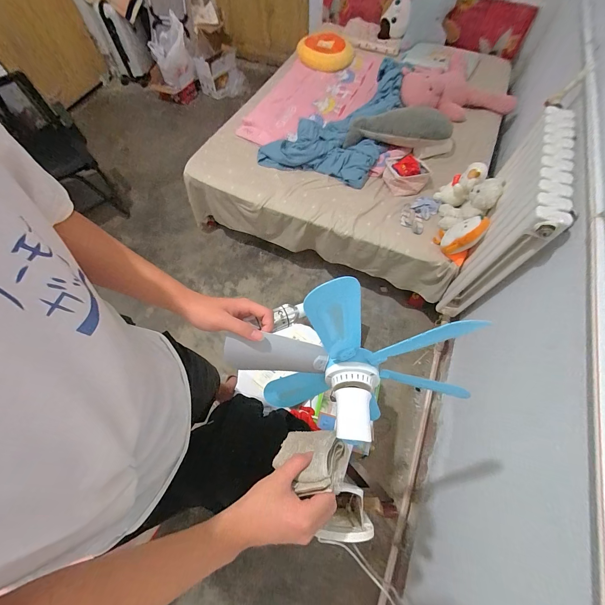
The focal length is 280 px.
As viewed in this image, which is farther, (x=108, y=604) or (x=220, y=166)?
(x=220, y=166)

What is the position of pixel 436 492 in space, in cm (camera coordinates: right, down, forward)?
(49.4, 69.9, 101.5)

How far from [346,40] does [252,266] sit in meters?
1.558

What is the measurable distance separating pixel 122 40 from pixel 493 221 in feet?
8.695

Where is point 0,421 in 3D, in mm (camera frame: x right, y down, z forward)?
(-235, 92, 215)

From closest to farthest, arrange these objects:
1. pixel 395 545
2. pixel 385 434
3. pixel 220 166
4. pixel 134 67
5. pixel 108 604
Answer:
pixel 108 604 < pixel 395 545 < pixel 385 434 < pixel 220 166 < pixel 134 67

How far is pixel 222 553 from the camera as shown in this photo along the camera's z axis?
32.0cm

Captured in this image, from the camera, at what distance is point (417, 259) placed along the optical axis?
1.217m

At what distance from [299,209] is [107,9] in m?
1.983

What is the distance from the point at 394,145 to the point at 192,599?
2179mm

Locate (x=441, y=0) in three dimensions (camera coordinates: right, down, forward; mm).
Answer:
(774, -1678, 1535)

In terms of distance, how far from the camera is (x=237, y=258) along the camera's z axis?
178.6 centimetres

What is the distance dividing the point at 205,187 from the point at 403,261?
3.504ft

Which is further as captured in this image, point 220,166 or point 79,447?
point 220,166

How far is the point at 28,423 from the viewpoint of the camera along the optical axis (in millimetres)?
234

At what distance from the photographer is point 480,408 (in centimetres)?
110.5

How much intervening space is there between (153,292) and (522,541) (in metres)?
1.209

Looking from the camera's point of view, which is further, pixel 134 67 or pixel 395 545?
pixel 134 67

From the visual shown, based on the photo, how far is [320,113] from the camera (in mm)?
1675

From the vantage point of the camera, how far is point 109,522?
0.338 meters

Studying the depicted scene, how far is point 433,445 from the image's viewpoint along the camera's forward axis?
1125 millimetres

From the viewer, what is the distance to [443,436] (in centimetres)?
111.4

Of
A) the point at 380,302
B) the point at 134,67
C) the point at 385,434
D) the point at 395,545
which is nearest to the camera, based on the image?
the point at 395,545
